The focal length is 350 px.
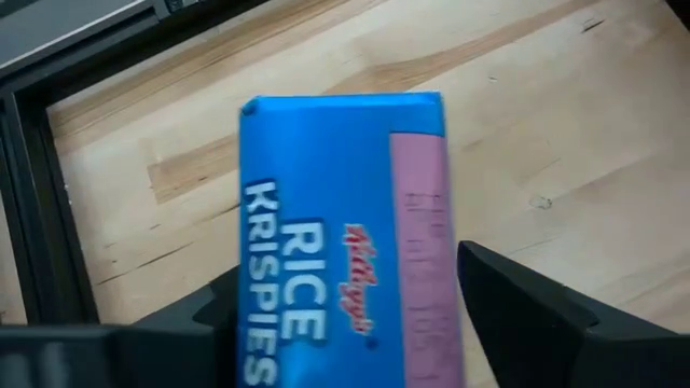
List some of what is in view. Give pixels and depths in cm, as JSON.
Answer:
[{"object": "striped wooden worktop", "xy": [561, 128], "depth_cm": 18.6}]

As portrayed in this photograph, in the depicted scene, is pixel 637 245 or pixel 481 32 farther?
pixel 481 32

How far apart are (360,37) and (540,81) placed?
10.6cm

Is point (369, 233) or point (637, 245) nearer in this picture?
point (369, 233)

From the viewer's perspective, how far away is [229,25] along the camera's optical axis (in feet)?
0.725

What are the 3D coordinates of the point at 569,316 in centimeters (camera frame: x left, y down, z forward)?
(-4.0, 2.2, 6.2)

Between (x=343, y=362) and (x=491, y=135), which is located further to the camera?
(x=491, y=135)

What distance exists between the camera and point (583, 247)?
0.172 m

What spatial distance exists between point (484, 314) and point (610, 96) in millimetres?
168

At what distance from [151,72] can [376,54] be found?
14.2 centimetres

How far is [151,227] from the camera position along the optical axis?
0.198m

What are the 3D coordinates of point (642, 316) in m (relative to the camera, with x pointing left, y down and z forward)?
(-0.140, 0.057, 0.163)

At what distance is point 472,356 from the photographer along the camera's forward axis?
0.549ft

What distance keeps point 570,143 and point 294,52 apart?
165mm

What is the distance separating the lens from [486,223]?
18.0 cm

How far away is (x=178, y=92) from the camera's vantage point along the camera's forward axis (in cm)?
21.4

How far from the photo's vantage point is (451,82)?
198 millimetres

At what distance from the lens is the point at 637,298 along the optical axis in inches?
6.51
